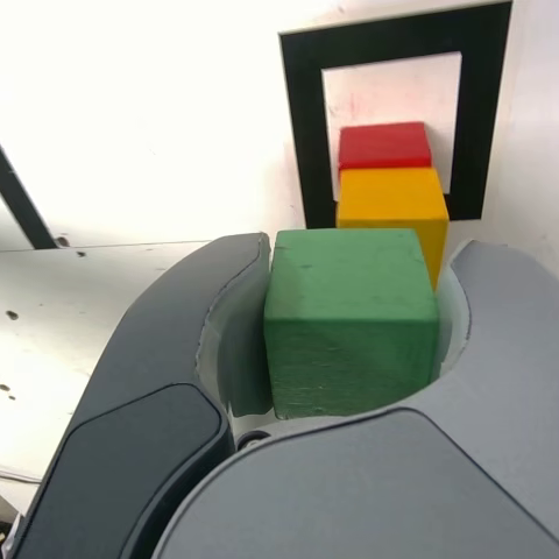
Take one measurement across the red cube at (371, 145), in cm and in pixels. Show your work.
Physical span ≈ 3.9 cm
Endpoints: (339, 147), (429, 144)
Span in pixels = √((429 - 339)² + (147 - 144)²) = 90 px
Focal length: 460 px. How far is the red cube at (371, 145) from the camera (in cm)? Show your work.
Depth = focal length × physical span / span in pixels = 460 × 3.9 / 90 = 19.9 cm
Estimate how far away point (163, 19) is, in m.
0.206
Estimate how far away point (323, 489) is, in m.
0.054
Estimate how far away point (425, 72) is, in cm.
20.4
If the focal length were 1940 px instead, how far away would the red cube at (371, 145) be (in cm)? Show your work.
Depth = focal length × physical span / span in pixels = 1940 × 3.9 / 90 = 84.1 cm
